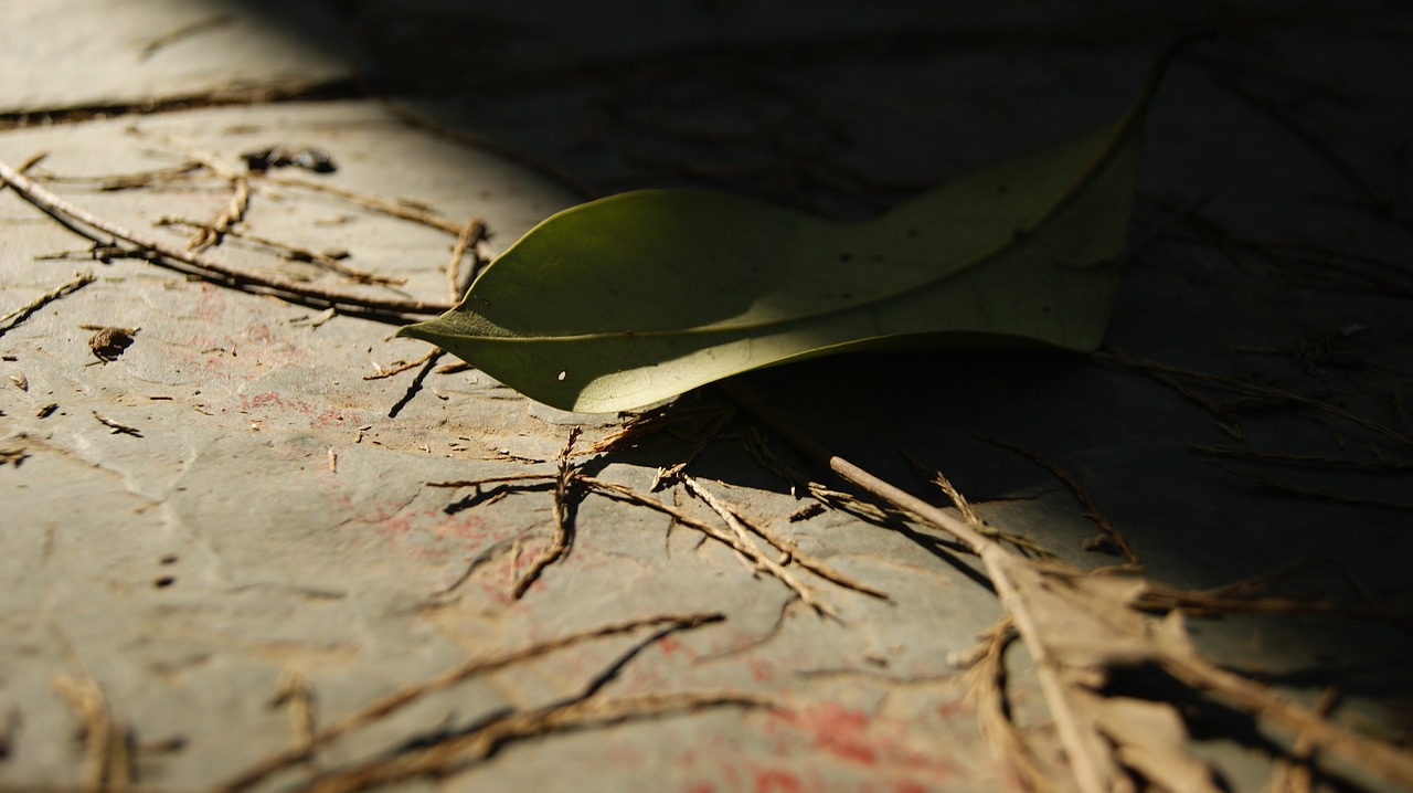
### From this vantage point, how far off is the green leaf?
around 14.7 cm

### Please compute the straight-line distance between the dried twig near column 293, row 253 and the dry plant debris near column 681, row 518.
around 6.7 cm

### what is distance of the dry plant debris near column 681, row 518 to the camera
around 12.8 cm

